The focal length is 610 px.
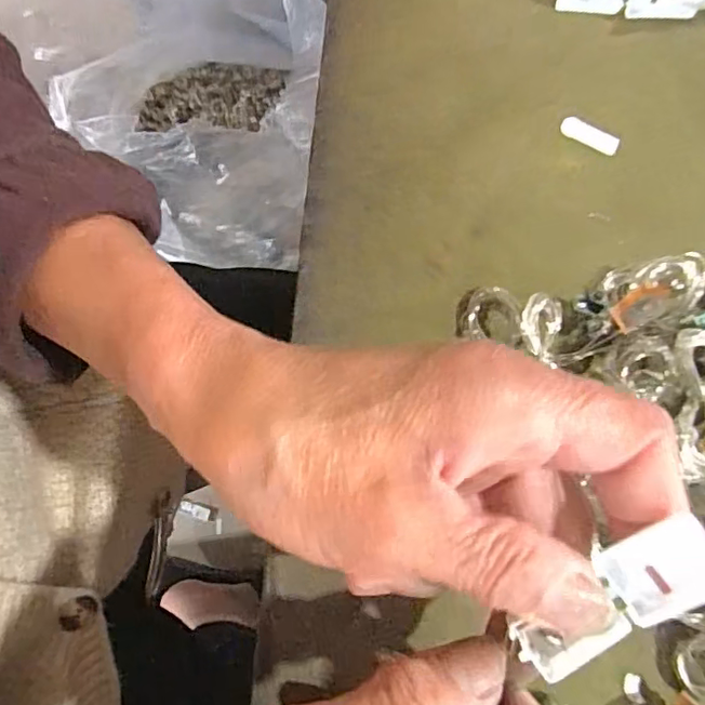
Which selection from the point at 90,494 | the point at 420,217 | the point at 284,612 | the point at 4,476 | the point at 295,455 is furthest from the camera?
the point at 90,494

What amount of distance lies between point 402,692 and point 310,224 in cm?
15.8

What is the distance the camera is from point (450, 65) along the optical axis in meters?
0.25

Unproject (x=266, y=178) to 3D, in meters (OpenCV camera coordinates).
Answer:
(-0.104, -0.208, 0.732)

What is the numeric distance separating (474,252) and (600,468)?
4.19 inches

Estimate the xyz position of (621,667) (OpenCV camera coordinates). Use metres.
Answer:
(0.090, 0.106, 0.208)

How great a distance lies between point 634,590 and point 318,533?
0.266ft

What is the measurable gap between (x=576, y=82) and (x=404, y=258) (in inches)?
4.06

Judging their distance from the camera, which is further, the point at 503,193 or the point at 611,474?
the point at 503,193

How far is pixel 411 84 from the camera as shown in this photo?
24.5 centimetres

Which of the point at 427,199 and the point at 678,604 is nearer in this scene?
the point at 678,604

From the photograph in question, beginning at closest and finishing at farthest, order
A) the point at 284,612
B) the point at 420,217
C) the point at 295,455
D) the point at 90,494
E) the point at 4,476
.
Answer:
1. the point at 295,455
2. the point at 284,612
3. the point at 420,217
4. the point at 4,476
5. the point at 90,494

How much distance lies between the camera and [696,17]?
0.848ft

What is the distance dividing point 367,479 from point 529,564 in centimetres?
4.3

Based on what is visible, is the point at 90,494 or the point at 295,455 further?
the point at 90,494

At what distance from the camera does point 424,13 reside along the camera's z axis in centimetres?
25.1

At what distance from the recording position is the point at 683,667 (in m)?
0.20

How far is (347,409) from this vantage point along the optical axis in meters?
0.15

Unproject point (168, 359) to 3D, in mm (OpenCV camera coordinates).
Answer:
(-50, 2, 161)

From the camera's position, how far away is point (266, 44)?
0.76 metres

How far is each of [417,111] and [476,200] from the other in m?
0.04

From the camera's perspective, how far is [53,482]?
32.7 centimetres

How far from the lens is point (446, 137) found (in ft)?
0.80
